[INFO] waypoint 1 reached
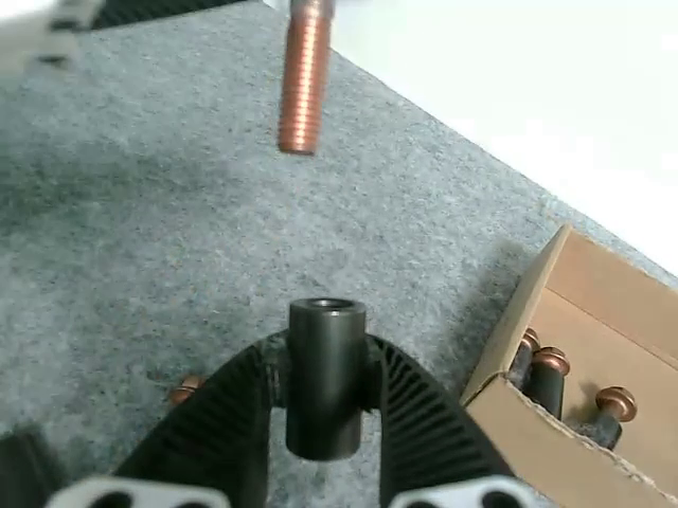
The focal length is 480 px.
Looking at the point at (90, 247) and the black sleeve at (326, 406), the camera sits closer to the black sleeve at (326, 406).
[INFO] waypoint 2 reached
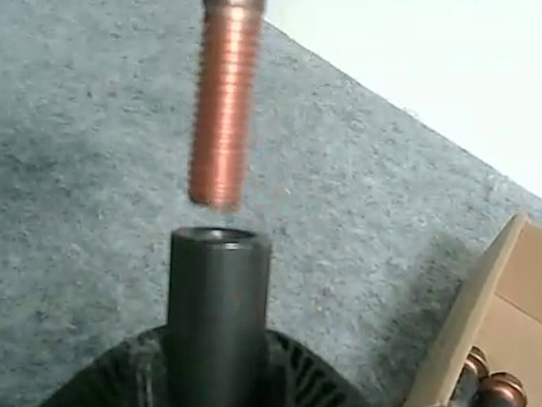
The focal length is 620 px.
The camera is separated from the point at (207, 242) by 0.10 meters.
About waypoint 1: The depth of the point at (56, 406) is 0.18 meters.
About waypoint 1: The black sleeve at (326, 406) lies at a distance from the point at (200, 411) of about 0.03 meters.
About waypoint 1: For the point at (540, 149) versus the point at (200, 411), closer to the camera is the point at (200, 411).
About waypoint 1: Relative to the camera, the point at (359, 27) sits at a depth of 0.51 meters.
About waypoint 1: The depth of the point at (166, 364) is 0.21 meters.
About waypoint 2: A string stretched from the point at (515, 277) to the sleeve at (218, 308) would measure 0.27 meters.
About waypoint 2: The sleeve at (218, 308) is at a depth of 0.10 meters.
